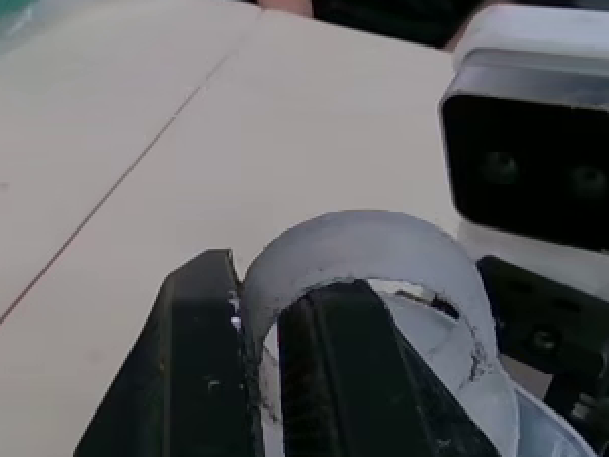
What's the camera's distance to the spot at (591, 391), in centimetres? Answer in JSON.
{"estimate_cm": 17.5}
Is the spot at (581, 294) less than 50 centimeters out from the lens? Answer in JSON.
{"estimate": true}
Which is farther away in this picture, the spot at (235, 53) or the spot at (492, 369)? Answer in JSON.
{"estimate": "spot at (235, 53)"}
